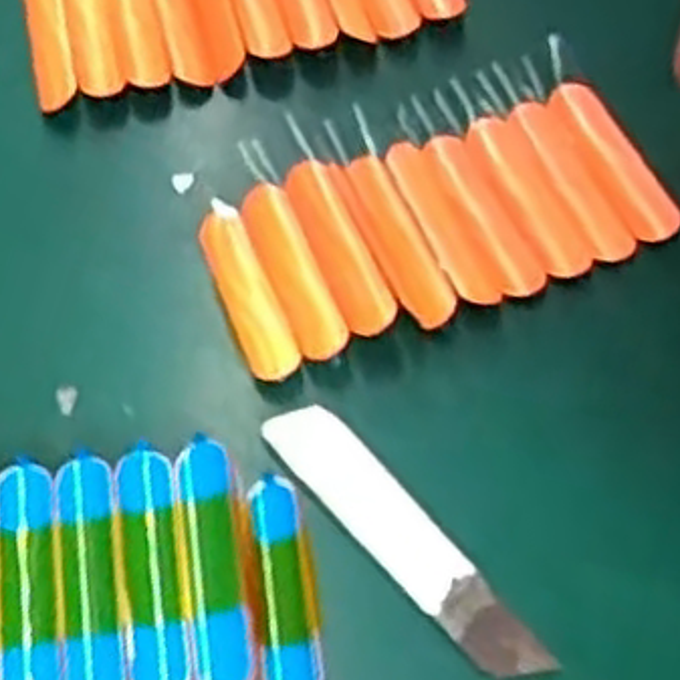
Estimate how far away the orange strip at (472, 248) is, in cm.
41.6
